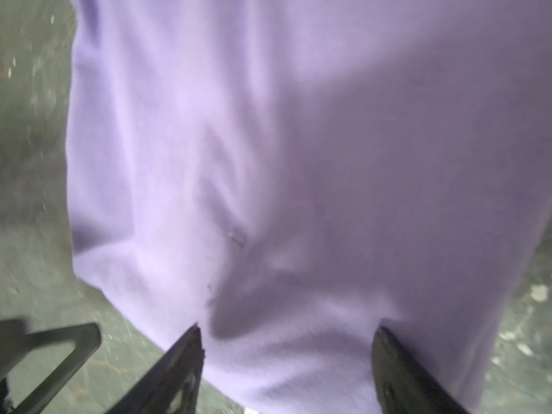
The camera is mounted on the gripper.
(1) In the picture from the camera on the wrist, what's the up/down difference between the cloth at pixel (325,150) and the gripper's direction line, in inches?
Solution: up 2.4 in
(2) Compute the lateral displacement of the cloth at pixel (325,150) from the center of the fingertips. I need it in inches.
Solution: right 0.6 in
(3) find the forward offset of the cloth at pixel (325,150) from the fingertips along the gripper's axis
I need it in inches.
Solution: 1.2 in
